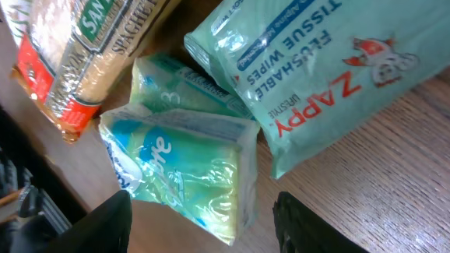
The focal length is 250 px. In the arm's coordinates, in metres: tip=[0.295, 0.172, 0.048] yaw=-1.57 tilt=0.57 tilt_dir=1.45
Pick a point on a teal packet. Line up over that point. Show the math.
Teal packet: at (318, 42)
Going straight down, the gripper lands at: (209, 196)
Error right in the picture ≈ 0.028 m
Error up in the picture ≈ 0.059 m
Picture right, in the arm's axes = (cos(yaw), sin(yaw)) = (cos(-1.57), sin(-1.57)) = (0.001, -1.000)
Picture up, in the arm's axes = (-sin(yaw), cos(yaw)) = (1.000, 0.001)
Move = error right · picture right + error up · picture up = 0.028 · (0.001, -1.000) + 0.059 · (1.000, 0.001) = (0.059, -0.028) m
Target = tip + move = (0.295, 0.172) + (0.059, -0.028) = (0.354, 0.144) m
Length of the move = √(0.059² + (-0.028)²) = 0.065 m
Already lined up (within 0.02 m)? 0.065 ≥ 0.02, so no
